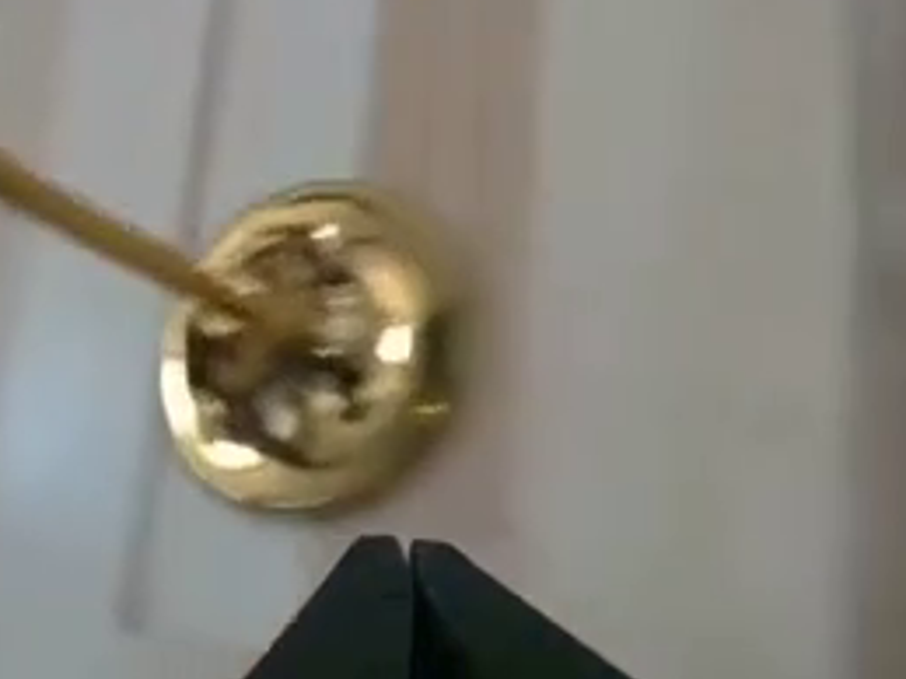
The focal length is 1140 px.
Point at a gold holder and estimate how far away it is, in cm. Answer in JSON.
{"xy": [302, 439], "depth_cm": 21.6}
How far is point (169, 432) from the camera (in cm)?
23.8
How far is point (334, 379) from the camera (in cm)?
21.6
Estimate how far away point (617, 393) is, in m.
0.192
